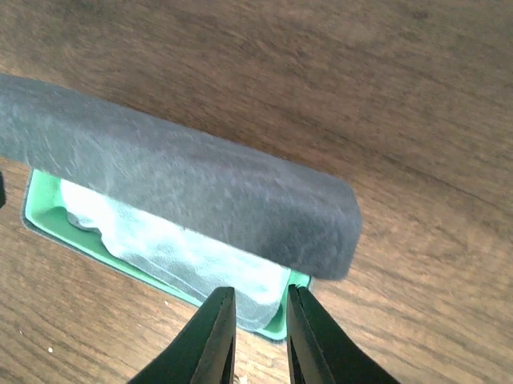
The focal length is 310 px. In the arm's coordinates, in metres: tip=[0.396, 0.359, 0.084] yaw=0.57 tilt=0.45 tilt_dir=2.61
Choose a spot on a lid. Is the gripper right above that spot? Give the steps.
Lid: pixel (285, 212)
Spot straight below the gripper: (287, 254)
Gap right in the image: about 0.011 m
Gap up in the image: about 0.031 m
Image right, in the arm's axes = (cos(yaw), sin(yaw)) = (cos(0.57), sin(0.57)) = (0.842, 0.540)
Image up, in the arm's axes = (-sin(yaw), cos(yaw)) = (-0.540, 0.842)
Move = gap right * image right + gap up * image up = 0.011 * (0.842, 0.540) + 0.031 * (-0.540, 0.842) = (-0.007, 0.032) m
Goal = tip + move = (0.396, 0.359) + (-0.007, 0.032) = (0.389, 0.391) m
Distance to move = sqrt((-0.007)^2 + 0.032^2) = 0.033 m
Lined up (within 0.02 m)? 0.033 >= 0.02, so no
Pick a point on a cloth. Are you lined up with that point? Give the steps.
Cloth: pixel (187, 260)
Spot straight below the gripper: (287, 254)
Gap right in the image: about -0.051 m
Gap up in the image: about -0.003 m
Image right, in the arm's axes = (cos(yaw), sin(yaw)) = (cos(0.57), sin(0.57)) = (0.842, 0.540)
Image up, in the arm's axes = (-sin(yaw), cos(yaw)) = (-0.540, 0.842)
Move = gap right * image right + gap up * image up = -0.051 * (0.842, 0.540) + (-0.003) * (-0.540, 0.842) = (-0.041, -0.030) m
Goal = tip + move = (0.396, 0.359) + (-0.041, -0.030) = (0.355, 0.329) m
Distance to move = sqrt((-0.041)^2 + (-0.030)^2) = 0.051 m
Lined up (within 0.02 m)? 0.051 >= 0.02, so no
